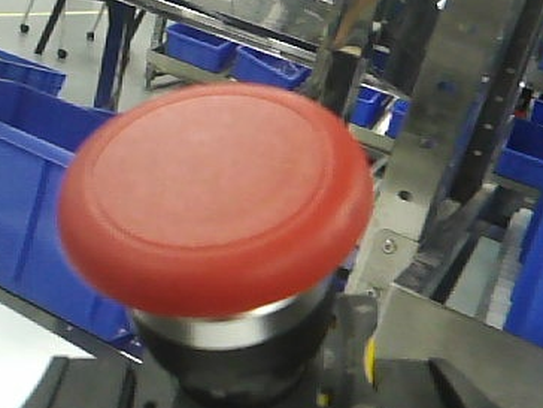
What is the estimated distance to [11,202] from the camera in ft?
2.522

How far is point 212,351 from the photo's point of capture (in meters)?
0.088

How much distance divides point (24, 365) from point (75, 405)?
1.792ft

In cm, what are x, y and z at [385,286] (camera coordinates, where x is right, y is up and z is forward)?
(10.3, -7.4, 66.4)

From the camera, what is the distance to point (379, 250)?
2.161ft

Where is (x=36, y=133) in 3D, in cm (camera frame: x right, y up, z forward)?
(-36.1, 10.8, 112.7)

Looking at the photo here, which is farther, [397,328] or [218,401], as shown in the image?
[397,328]

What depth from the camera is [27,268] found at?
768 millimetres

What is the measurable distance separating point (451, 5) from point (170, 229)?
55.4cm

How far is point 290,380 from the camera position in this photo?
99 millimetres

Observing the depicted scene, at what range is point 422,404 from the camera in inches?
4.10

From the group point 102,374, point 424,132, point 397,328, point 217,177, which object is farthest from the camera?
point 424,132

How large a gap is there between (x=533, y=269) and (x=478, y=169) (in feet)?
2.250

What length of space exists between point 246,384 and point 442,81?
54.3 centimetres

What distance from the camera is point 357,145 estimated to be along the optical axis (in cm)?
9.0

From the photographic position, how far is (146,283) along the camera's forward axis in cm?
7.7

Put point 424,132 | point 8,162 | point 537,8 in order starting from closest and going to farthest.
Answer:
point 424,132 → point 8,162 → point 537,8

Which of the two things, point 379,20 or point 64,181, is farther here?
point 379,20

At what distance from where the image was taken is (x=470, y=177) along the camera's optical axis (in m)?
1.190

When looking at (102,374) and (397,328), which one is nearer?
(102,374)

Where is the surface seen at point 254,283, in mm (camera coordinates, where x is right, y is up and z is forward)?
(-2, -8, 76)

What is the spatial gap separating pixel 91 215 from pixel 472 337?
0.469 meters

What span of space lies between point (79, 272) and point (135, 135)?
0.019m
